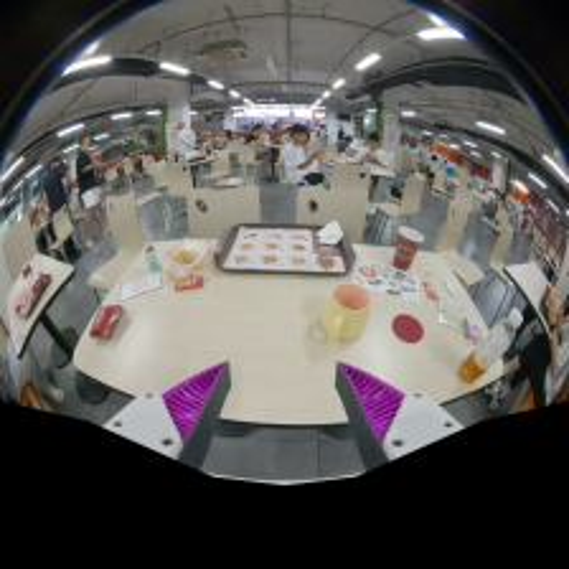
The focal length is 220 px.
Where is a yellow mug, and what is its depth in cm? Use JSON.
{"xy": [346, 311], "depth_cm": 41.6}
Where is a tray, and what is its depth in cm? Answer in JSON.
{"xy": [280, 250], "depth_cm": 73.1}
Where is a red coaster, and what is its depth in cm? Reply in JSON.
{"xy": [407, 328], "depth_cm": 48.8}
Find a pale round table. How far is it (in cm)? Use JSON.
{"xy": [255, 344], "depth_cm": 45.8}
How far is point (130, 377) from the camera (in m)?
0.360
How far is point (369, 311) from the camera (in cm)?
43.4
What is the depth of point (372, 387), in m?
0.110
